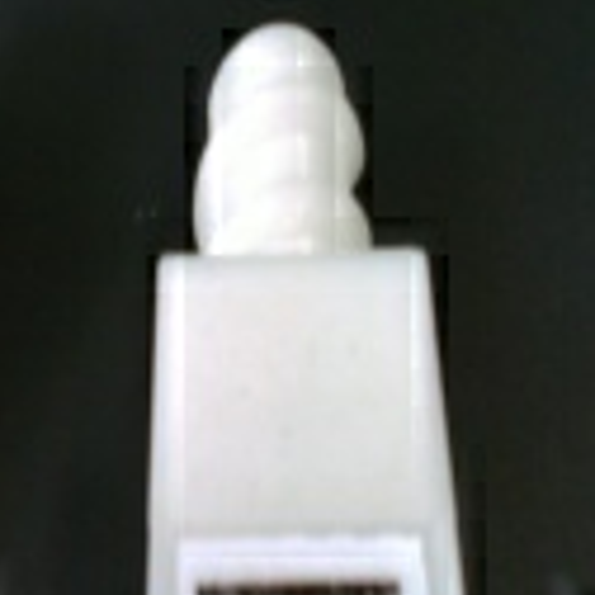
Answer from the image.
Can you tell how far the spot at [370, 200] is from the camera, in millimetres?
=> 124 millimetres
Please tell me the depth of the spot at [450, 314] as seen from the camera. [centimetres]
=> 12 centimetres
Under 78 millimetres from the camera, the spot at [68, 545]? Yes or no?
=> No
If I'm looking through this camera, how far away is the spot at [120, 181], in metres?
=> 0.12 metres
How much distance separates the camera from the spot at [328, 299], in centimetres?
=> 8 centimetres
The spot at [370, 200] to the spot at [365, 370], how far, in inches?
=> 2 inches
